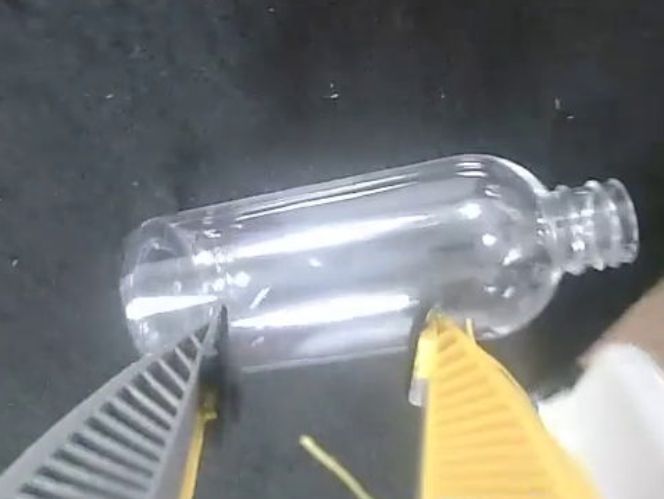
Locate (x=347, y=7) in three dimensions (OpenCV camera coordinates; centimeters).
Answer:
(0.4, -6.0, 15.8)

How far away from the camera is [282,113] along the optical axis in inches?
6.65

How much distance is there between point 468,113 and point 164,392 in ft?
0.342

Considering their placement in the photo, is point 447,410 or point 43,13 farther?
point 43,13

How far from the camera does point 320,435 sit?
0.653 ft

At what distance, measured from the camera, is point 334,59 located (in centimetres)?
16.2

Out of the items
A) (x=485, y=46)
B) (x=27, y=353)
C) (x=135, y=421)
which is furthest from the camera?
(x=27, y=353)

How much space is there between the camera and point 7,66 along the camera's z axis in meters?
0.175

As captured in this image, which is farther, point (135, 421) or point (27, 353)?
point (27, 353)

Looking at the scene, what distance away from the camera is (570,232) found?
0.466ft

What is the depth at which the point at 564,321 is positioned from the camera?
0.585ft

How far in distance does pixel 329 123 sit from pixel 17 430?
0.492ft

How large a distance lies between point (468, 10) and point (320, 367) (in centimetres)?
10.7

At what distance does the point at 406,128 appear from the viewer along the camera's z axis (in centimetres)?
16.6

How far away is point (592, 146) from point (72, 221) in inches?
5.73

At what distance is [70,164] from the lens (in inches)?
7.10

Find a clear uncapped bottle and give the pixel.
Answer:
(350, 259)

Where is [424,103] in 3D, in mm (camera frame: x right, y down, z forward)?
(24, -38, 163)
